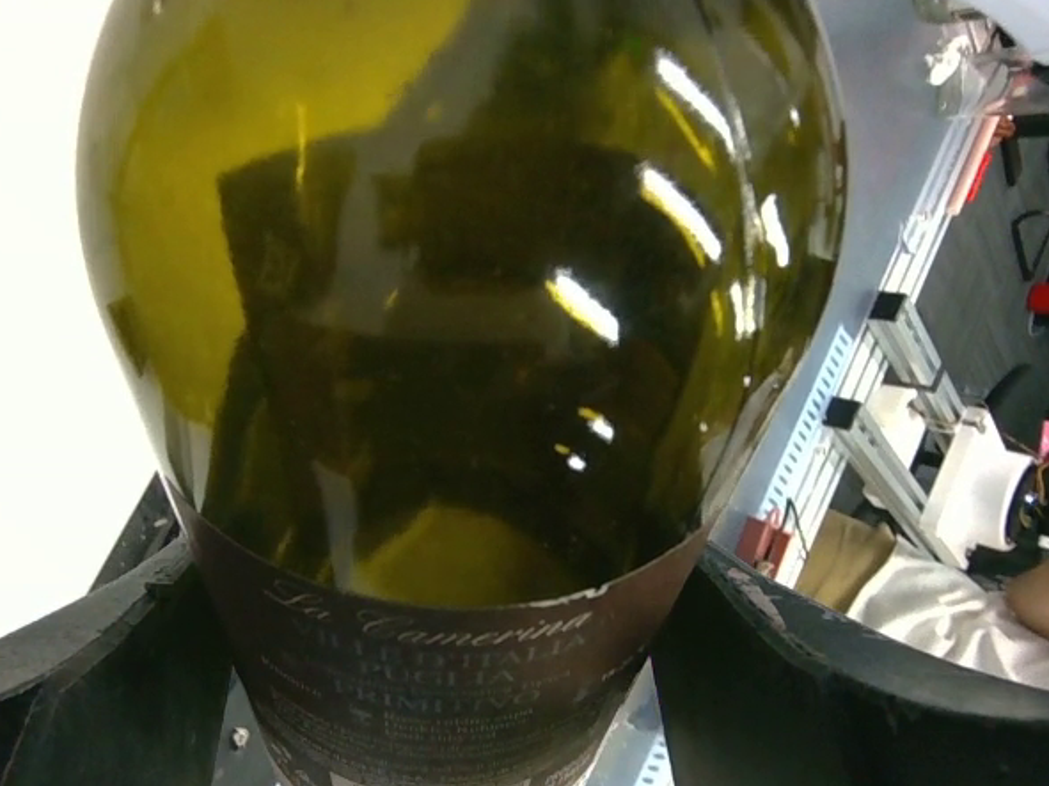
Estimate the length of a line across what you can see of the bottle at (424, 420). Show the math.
Real size ≈ 6.2 cm
Opposite edges: (146, 420), (764, 420)
Size in pixels = 764 - 146 = 618 px
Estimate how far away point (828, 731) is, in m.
0.063
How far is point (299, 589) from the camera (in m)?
0.079
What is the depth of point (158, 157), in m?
0.064
